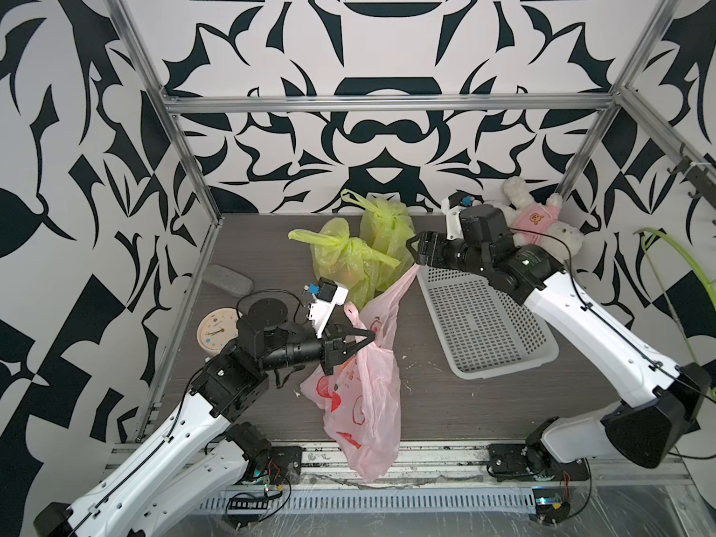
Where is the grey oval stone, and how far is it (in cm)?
(237, 285), 100.8 cm
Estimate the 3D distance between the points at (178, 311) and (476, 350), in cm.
85.3
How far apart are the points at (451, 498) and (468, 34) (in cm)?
102.2
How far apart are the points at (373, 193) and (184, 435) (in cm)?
91.6
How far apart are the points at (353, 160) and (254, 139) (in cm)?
30.0
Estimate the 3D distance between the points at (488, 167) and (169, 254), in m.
0.999
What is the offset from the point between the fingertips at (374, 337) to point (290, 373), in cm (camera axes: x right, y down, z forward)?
-14.5, 6.0, -1.7
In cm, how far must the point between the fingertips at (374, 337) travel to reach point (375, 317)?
18.4
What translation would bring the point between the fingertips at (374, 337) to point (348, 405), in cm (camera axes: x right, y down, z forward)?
-5.0, 15.9, 8.6
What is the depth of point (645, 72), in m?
0.863
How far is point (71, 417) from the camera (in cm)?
66.6
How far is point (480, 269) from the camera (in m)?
0.585
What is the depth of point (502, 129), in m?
1.031
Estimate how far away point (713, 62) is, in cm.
69.4
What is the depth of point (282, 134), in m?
1.017
